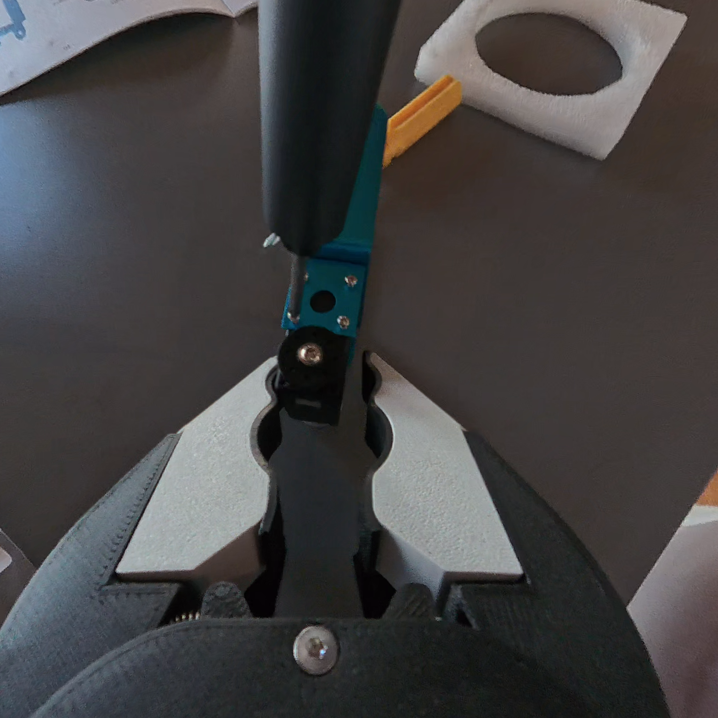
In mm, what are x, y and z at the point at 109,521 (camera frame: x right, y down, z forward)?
(-49, 32, 65)

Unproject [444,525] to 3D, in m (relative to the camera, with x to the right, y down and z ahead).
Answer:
(0.016, 0.032, 0.070)

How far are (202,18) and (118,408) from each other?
0.259 meters

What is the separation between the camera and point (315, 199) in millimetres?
67

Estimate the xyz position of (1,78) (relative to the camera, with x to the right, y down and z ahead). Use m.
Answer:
(-0.208, -0.161, 0.212)

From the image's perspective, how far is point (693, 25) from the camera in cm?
27.5

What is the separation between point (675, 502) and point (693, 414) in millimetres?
40

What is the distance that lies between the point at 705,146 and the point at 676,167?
0.025m

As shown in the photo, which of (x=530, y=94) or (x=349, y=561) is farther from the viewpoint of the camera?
(x=530, y=94)

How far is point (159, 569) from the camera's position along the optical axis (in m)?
0.058

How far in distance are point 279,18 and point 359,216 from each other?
0.227ft

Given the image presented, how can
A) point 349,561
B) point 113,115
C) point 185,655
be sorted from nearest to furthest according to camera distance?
point 185,655
point 349,561
point 113,115

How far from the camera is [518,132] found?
0.744 feet

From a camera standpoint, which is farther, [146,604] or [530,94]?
[530,94]

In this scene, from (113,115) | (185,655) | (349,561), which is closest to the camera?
(185,655)

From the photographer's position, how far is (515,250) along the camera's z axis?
0.636 feet

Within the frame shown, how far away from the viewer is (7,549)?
120 millimetres

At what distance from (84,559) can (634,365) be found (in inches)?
8.09

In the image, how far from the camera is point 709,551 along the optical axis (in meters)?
0.176

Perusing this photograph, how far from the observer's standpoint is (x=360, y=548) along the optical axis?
13.2cm

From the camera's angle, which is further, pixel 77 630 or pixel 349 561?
pixel 349 561

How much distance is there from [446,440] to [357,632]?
0.052 m

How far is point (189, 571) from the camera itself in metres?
0.058
